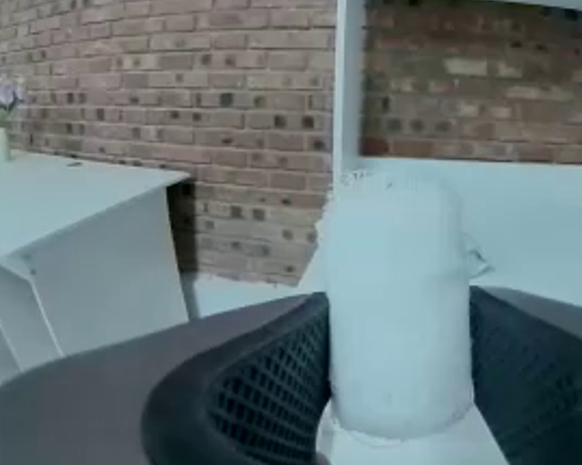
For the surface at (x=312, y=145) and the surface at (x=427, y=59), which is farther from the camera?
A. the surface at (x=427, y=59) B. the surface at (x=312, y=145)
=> B
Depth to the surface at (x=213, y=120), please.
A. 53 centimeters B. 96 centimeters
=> B
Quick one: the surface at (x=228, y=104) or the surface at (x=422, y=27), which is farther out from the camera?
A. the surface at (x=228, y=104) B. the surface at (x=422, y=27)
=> A
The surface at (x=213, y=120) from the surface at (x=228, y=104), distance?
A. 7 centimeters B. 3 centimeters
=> A
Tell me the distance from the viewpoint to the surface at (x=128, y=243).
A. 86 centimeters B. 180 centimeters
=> A
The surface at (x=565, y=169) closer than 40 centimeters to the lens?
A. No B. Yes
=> A
